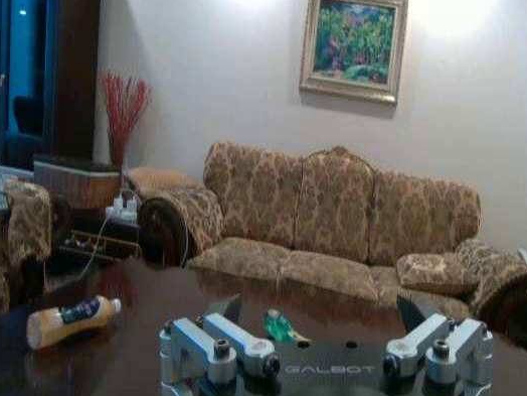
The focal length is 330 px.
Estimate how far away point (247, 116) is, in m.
2.763
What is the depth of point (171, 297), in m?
1.190
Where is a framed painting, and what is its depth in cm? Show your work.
Position in the image: (356, 24)
Edges: (305, 36), (402, 48)
Span in pixels = sqrt((402 - 305)**2 + (48 - 36)**2) = 98 px
Real span ~ 78.8 cm
Distance from the camera = focal length * real span / span in pixels = 330 * 78.8 / 98 = 265.3 cm
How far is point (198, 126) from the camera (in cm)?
280.4
